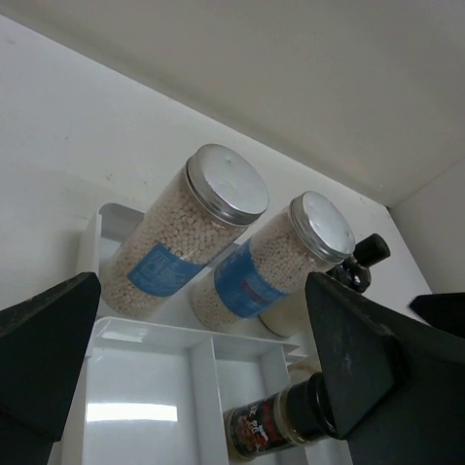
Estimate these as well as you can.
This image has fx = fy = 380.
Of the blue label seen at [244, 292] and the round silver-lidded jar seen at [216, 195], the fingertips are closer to the round silver-lidded jar.
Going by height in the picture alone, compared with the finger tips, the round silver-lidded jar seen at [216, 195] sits higher.
